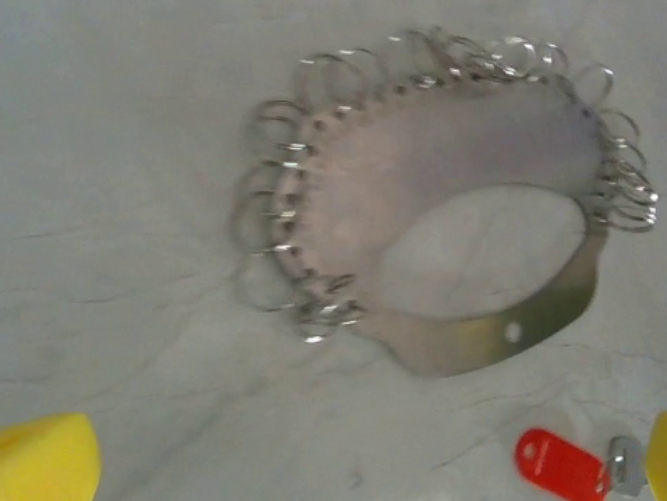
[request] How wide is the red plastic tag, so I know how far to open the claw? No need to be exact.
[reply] 21 mm.
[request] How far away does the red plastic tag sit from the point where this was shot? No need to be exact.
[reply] 223 mm.
